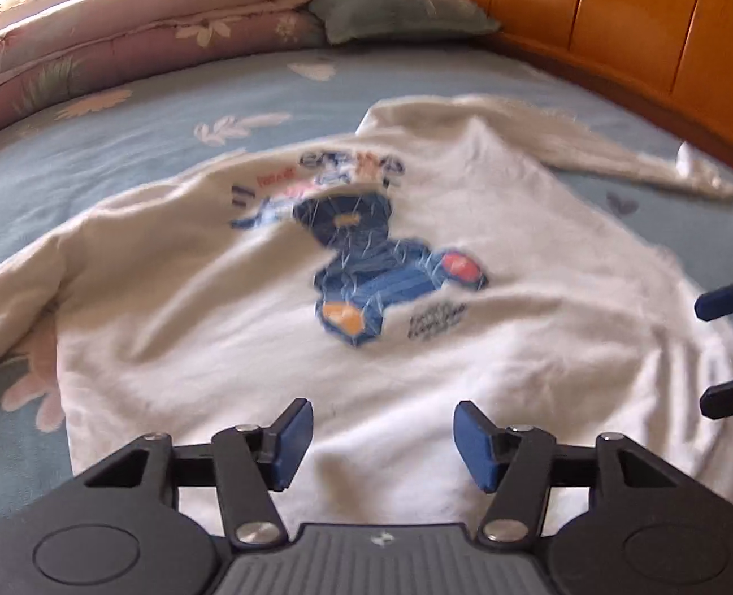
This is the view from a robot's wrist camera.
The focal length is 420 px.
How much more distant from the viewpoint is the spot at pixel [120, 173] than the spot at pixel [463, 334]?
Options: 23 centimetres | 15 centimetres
15 centimetres
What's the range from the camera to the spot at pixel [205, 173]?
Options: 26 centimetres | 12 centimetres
26 centimetres
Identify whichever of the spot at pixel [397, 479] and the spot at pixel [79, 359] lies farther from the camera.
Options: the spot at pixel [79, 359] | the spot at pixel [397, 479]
the spot at pixel [79, 359]
